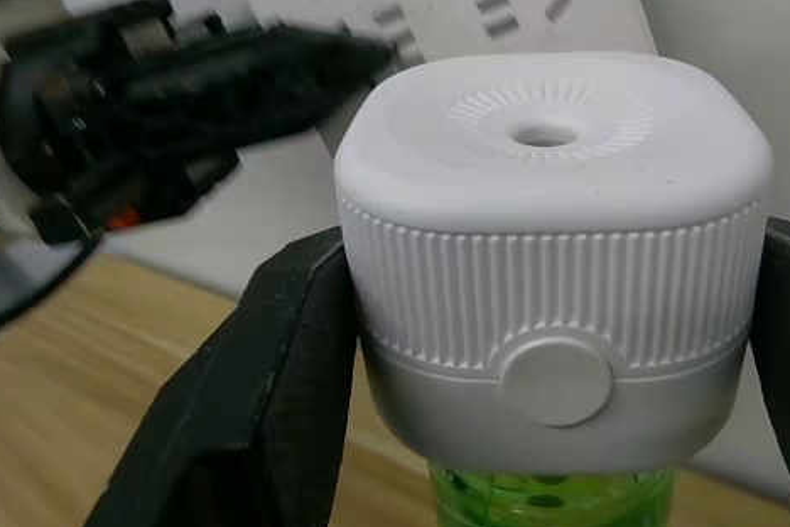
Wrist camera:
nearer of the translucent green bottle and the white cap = the white cap
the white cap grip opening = 5 centimetres
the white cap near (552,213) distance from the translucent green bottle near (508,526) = 5 centimetres
